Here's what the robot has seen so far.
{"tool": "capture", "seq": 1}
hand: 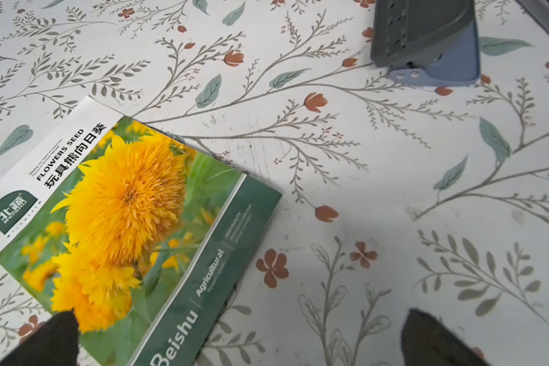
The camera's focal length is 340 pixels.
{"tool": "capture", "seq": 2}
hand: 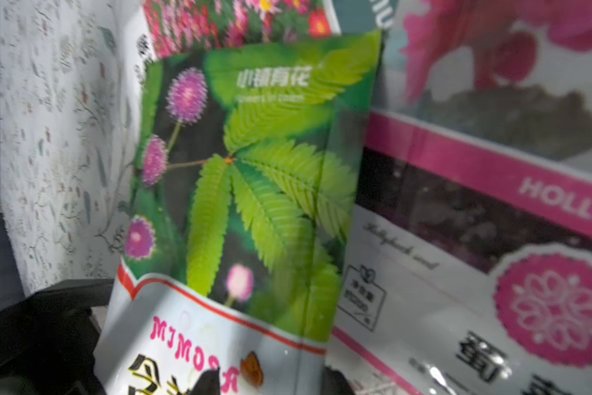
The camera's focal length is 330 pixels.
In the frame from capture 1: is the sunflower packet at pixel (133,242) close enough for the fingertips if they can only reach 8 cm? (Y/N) N
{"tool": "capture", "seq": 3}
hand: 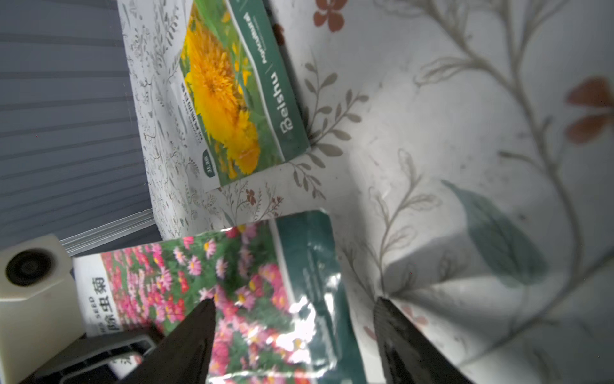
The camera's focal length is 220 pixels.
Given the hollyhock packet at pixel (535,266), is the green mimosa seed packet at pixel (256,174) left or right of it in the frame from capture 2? left
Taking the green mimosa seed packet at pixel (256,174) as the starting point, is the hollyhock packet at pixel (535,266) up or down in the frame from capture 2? down
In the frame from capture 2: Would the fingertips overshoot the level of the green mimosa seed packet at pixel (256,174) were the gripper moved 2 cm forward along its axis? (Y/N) N
